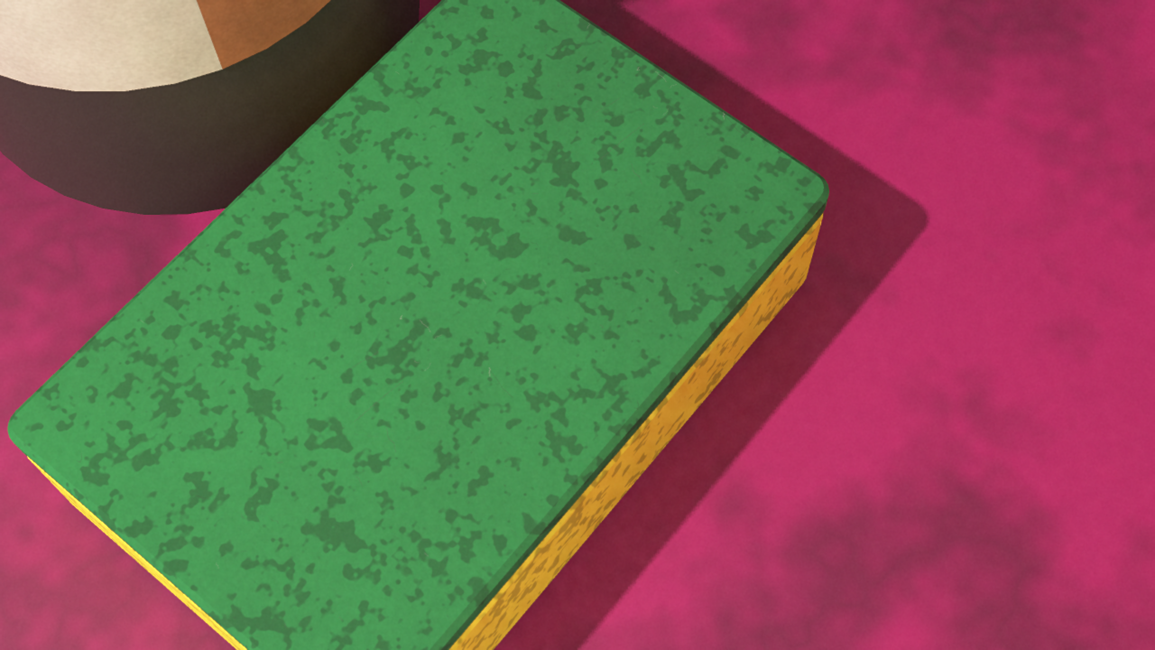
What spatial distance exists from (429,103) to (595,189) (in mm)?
31

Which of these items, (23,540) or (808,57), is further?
(808,57)

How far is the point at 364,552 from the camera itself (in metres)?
0.222

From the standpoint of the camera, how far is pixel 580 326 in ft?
0.775

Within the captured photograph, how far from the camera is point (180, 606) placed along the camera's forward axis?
0.823ft

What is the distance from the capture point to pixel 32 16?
22.7 centimetres

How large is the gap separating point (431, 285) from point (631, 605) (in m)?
0.060

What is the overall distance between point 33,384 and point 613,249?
104 millimetres

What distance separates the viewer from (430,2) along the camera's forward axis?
30.0 cm

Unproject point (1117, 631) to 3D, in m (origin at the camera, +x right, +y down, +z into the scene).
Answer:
(0.085, 0.048, 0.248)

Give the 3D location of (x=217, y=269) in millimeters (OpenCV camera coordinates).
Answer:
(-55, -9, 241)

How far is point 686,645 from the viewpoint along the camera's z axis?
0.812 feet

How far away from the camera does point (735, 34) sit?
296 mm

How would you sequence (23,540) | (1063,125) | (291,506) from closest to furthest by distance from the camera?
1. (291,506)
2. (23,540)
3. (1063,125)

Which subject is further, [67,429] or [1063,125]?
[1063,125]

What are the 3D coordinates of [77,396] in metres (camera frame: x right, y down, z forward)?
(-0.074, 0.011, 0.232)

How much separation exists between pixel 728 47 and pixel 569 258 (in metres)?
0.075

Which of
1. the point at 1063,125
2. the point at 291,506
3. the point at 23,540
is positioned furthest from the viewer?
the point at 1063,125

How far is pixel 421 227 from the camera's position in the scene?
0.244 metres

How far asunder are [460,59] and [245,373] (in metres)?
0.064

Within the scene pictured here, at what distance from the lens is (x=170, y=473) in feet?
0.745

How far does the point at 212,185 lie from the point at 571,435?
8.7 centimetres
